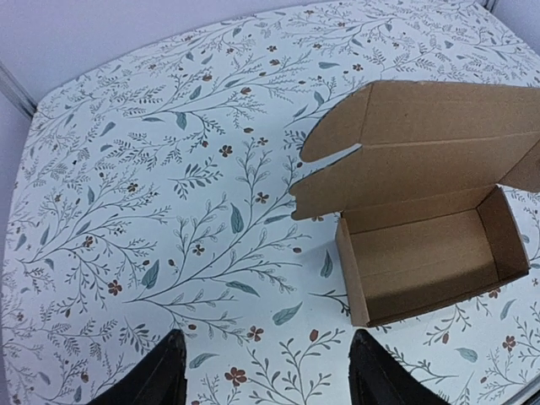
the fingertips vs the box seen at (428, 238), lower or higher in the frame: Lower
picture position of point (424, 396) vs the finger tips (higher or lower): Lower
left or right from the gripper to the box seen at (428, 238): Right
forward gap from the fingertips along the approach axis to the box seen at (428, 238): 16.3 cm
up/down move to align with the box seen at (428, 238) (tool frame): Down 6.3 cm
